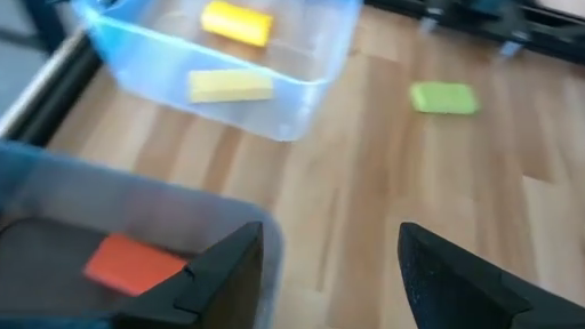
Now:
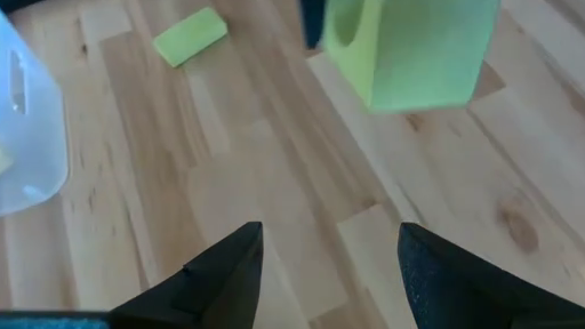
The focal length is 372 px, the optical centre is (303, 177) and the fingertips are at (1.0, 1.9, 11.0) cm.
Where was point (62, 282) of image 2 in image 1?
[266, 199]
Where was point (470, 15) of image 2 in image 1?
out of view
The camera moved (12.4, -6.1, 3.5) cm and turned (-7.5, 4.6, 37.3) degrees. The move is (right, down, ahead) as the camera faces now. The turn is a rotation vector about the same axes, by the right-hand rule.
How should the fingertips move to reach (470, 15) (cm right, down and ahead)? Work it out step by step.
Match in image 1: out of view, so can't triangulate
Depth by eye ≈ 9.0 cm
Right of the camera = (x − centre x) × depth / focal length = (470 − 303) × 9.0 / 372 = 4.0 cm
Down from the camera = (y − centre y) × depth / focal length = (15 − 177) × 9.0 / 372 = -3.9 cm
Offset = (right, down, depth) − fingertips = (4.0, -3.9, 9.0) − (1.0, 1.9, 11.0) = (3.0, -5.8, -2.0) cm
Between the fingers? no
